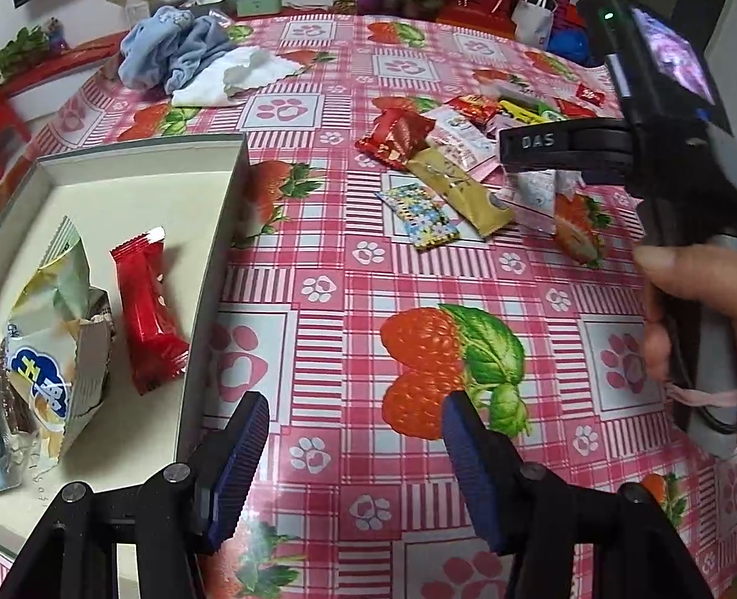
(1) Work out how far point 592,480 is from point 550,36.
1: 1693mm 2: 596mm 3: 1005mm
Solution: 1
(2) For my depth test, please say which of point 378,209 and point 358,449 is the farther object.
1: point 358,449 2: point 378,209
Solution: 2
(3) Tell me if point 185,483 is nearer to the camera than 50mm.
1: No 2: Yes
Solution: 1
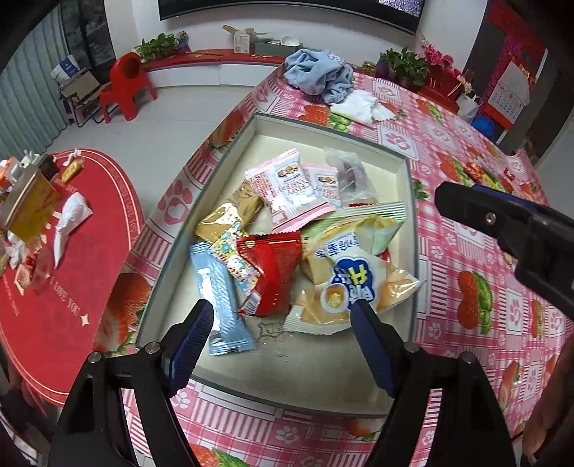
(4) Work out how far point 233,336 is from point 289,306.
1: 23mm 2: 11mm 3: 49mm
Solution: 3
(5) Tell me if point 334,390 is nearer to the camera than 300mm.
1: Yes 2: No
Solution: 1
